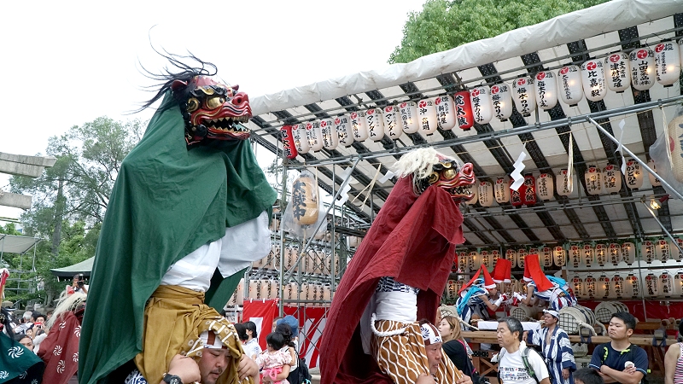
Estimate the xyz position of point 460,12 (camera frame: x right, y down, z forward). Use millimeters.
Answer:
(3673, -5542, 16016)

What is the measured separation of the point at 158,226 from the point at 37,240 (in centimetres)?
1434

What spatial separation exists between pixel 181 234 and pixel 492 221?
1278 cm

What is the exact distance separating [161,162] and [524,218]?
42.0 ft

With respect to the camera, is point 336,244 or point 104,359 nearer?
point 104,359

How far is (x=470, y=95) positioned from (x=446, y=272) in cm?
541

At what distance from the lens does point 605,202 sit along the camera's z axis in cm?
1122

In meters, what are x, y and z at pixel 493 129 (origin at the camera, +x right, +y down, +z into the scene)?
(2.90, -1.20, 9.95)

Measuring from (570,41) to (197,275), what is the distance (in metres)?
6.33

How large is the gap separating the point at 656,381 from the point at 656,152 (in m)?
5.21

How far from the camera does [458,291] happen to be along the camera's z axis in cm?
1589

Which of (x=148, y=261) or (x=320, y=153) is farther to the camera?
(x=320, y=153)

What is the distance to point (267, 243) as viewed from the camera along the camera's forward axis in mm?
2807

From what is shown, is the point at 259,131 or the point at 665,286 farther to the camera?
the point at 665,286

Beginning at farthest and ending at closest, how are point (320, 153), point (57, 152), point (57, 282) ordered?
point (57, 152) → point (57, 282) → point (320, 153)

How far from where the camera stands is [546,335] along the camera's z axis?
6352 millimetres

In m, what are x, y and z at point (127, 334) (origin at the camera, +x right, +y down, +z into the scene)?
(-0.88, 0.59, 2.15)

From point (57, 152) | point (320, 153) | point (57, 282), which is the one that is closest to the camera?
point (320, 153)

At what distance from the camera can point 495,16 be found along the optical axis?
15.9 meters

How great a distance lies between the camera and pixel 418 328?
10.9ft

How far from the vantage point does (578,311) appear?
9219mm

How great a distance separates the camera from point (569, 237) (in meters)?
14.6

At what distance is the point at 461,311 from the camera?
10.9 meters
